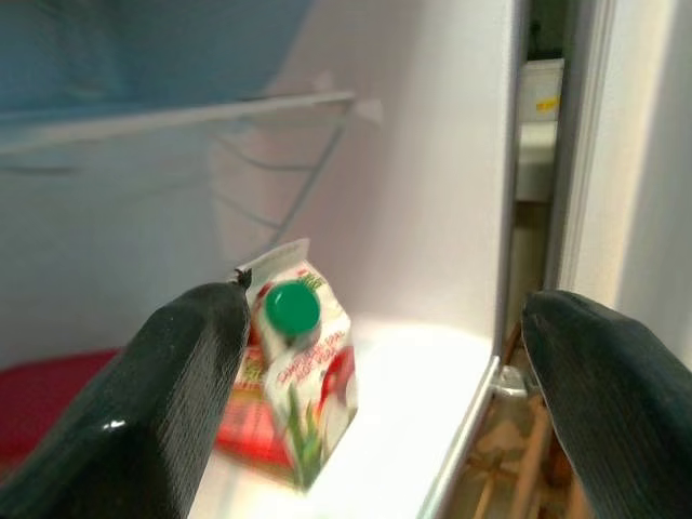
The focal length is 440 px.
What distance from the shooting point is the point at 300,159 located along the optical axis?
0.355 meters

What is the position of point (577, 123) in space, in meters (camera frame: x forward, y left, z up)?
(0.249, -0.132, 0.079)

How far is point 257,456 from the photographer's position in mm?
234

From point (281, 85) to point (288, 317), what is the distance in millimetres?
200

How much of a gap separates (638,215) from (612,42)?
90mm

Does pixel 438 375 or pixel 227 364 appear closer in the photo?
pixel 227 364

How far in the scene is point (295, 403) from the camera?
223mm

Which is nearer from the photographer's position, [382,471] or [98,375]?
[98,375]

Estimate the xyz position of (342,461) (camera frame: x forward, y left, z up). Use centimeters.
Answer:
(24.8, 0.3, -11.4)

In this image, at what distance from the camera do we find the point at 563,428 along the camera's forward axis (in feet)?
0.268

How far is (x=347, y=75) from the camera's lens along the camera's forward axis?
0.308 meters

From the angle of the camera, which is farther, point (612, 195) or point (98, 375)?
point (612, 195)

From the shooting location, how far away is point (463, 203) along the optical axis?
11.86 inches

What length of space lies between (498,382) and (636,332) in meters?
0.278

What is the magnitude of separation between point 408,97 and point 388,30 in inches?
1.72

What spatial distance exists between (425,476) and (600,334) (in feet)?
0.652

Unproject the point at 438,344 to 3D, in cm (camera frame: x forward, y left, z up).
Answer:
(34.2, -7.1, -6.5)

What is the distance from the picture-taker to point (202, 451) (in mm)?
73

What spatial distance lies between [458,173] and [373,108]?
0.248ft

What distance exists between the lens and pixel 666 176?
0.709ft

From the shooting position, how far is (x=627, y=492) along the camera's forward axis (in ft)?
0.211

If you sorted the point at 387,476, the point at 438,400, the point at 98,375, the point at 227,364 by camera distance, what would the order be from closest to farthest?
the point at 98,375 < the point at 227,364 < the point at 387,476 < the point at 438,400

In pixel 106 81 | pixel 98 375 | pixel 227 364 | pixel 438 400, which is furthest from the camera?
pixel 106 81
